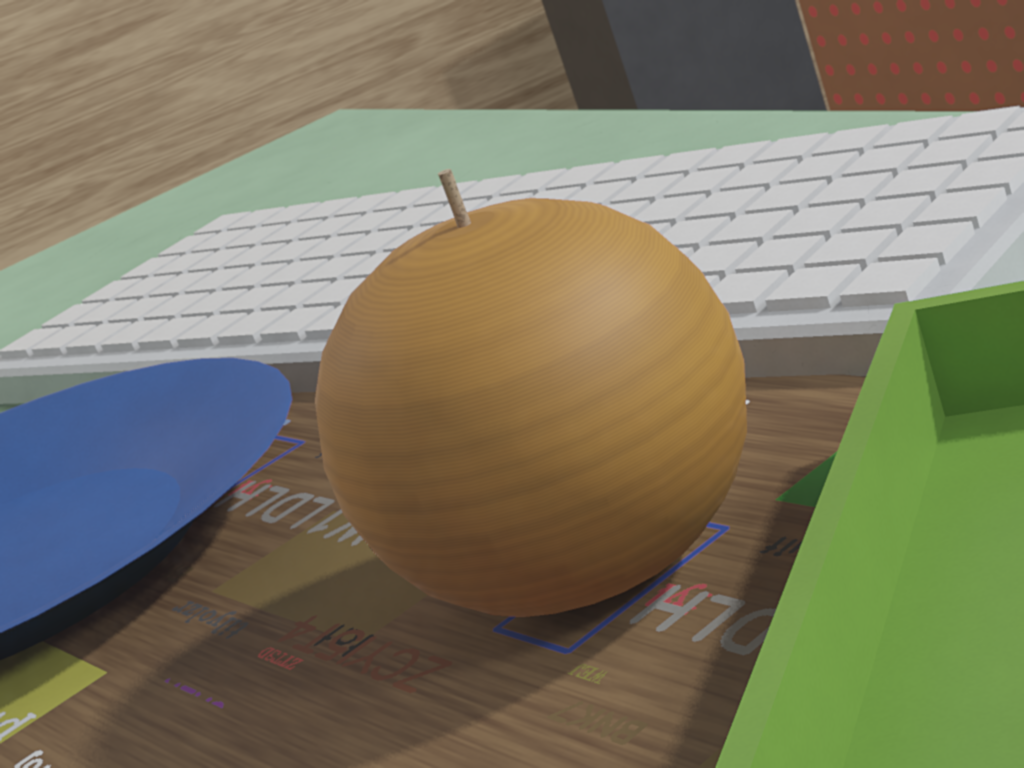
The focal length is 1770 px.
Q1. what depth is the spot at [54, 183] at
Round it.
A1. Approximately 301 cm

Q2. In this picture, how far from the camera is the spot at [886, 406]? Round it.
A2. Approximately 30 cm

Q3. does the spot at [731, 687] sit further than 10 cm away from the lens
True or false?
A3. True

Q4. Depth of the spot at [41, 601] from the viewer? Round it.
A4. Approximately 41 cm

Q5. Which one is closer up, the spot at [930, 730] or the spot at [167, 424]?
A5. The spot at [930, 730]

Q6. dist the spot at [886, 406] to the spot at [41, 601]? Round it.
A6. Approximately 21 cm

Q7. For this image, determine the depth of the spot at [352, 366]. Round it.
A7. Approximately 30 cm

